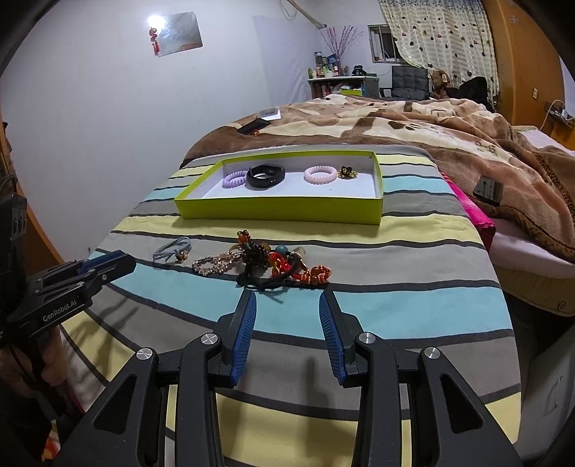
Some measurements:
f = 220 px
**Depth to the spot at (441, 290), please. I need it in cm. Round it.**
15 cm

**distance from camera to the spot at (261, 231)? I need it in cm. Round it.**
25 cm

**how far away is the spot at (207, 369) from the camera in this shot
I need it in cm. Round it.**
6 cm

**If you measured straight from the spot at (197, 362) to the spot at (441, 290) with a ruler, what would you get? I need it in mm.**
181 mm

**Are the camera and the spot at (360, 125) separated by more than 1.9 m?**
no

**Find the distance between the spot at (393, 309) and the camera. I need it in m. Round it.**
0.15 m

